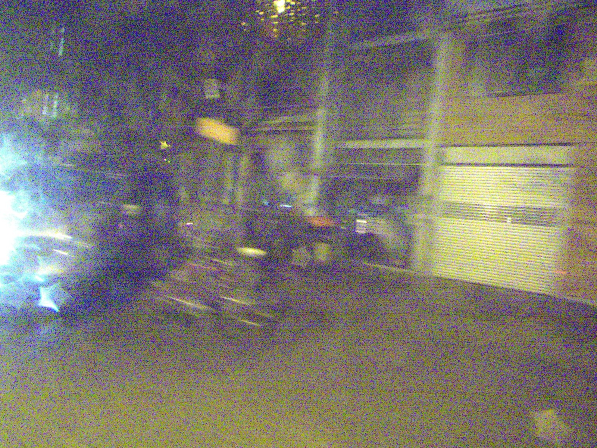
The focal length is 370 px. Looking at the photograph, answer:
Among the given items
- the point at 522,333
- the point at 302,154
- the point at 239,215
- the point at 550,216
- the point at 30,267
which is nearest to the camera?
the point at 30,267

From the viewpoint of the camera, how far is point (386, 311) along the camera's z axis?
256 inches

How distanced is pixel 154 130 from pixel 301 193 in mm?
7993

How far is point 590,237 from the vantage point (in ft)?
29.3

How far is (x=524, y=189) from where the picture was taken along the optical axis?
32.3ft

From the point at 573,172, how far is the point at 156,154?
50.7 feet

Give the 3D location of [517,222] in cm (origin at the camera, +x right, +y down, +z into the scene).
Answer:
(585, -3, 988)

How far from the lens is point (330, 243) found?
372 inches

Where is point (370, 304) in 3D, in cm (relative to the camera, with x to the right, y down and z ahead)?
(135, 144, 689)

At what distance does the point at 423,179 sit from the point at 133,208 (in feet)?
27.6

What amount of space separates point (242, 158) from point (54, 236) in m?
10.8

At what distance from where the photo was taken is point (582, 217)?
9.05 meters

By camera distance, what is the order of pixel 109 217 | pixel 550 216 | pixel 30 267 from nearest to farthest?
pixel 30 267
pixel 109 217
pixel 550 216

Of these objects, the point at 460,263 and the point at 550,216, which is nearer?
the point at 550,216

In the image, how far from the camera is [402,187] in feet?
38.2

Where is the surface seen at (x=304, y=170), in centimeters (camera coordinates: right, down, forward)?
(22, -180, 1307)

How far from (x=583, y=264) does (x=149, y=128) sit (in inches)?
705

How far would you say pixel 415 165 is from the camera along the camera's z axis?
11414 millimetres

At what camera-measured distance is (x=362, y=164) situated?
12357 millimetres

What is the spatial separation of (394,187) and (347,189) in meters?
1.60

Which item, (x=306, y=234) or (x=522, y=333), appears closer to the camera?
(x=522, y=333)

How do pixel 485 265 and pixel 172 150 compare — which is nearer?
pixel 485 265

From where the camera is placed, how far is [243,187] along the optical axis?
1446 centimetres
